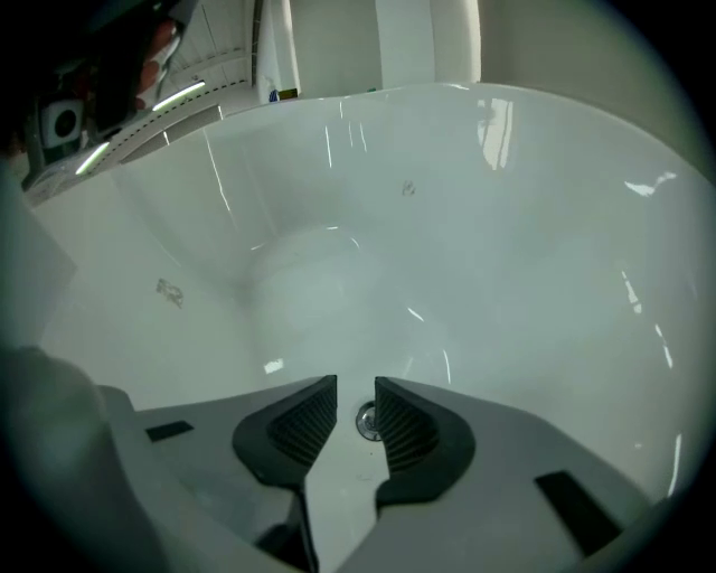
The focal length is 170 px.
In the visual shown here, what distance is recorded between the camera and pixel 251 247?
0.494 m

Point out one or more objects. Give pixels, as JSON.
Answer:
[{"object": "single drain stopper", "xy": [366, 419]}, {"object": "bathtub", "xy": [470, 223]}]

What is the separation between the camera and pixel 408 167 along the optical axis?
0.303 metres

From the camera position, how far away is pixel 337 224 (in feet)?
1.849

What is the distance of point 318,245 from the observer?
0.533 meters

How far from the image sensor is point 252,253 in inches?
19.50
